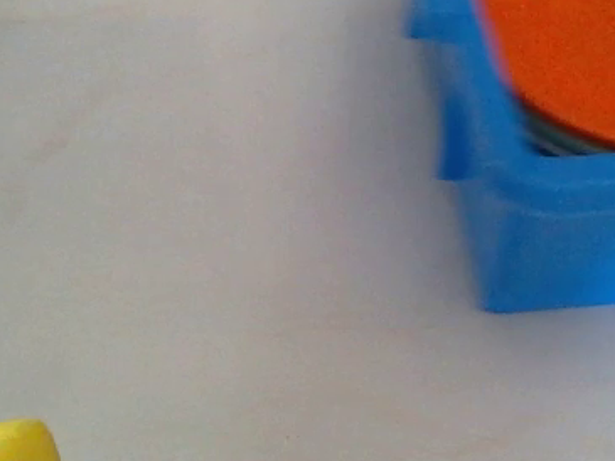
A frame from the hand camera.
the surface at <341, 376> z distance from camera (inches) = 10
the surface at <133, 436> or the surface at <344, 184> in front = surface at <133, 436>
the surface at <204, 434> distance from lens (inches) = 9
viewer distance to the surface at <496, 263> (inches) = 9
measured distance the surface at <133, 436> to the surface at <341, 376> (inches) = 3
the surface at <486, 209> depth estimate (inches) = 9
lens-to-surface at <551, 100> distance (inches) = 10
